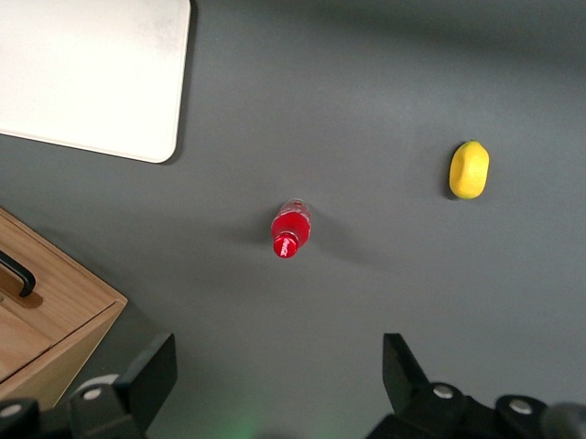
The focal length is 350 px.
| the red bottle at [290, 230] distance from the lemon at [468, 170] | 276 mm |
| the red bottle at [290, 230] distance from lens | 431 mm |
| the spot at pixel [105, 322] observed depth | 570 mm |
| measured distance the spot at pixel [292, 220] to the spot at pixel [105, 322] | 367 mm |
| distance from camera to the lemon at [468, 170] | 502 mm |
